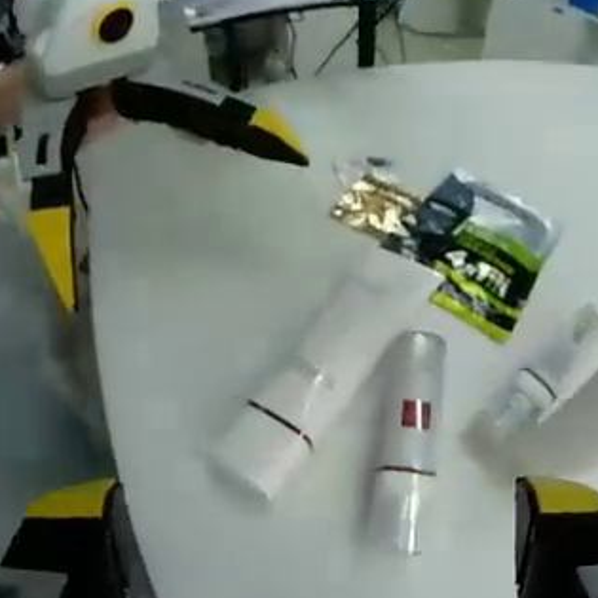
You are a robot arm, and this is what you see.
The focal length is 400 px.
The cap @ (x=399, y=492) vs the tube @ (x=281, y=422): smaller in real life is the cap.
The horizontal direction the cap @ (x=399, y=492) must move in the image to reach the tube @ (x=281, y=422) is left.
